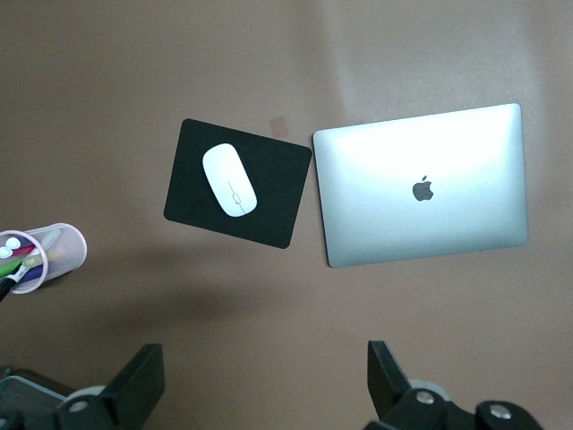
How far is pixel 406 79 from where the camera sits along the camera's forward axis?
0.506 meters

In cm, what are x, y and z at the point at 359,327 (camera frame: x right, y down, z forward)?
(11.3, 17.4, 55.6)

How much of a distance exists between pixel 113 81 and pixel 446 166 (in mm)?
522

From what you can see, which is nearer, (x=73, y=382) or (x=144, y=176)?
(x=144, y=176)

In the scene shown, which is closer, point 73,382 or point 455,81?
point 455,81

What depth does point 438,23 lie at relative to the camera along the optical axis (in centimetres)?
49.5

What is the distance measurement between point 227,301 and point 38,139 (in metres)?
0.397

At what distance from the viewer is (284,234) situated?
1.787ft

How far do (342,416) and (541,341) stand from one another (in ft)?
1.111

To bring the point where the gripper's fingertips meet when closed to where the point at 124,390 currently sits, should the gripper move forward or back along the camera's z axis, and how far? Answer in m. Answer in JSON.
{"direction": "back", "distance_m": 0.048}

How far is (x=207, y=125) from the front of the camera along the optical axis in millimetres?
530

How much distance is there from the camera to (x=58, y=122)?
543 mm

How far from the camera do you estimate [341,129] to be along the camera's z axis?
514 mm

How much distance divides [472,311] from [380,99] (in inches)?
14.09

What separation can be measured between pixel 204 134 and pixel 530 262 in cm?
53.7

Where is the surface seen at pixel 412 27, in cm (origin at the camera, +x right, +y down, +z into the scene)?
(17.8, -27.7, 49.7)

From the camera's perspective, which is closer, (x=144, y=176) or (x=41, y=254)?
(x=41, y=254)

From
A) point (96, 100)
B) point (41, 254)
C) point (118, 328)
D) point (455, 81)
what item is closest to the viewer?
point (41, 254)

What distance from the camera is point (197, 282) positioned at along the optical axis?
1.846ft

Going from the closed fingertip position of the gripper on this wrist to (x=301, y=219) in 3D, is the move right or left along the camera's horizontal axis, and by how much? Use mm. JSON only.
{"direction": "right", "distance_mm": 29}

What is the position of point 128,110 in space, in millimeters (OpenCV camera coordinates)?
(-249, -168, 535)

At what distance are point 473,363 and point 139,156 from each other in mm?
625

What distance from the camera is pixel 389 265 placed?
0.541 m

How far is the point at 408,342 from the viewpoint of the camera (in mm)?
554

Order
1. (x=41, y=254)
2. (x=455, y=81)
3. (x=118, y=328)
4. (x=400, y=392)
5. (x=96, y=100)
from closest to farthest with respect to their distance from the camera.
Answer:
1. (x=400, y=392)
2. (x=41, y=254)
3. (x=455, y=81)
4. (x=96, y=100)
5. (x=118, y=328)

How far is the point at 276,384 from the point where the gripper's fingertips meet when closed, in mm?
465

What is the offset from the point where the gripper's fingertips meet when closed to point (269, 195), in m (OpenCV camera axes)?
(-0.021, -0.098, 0.374)
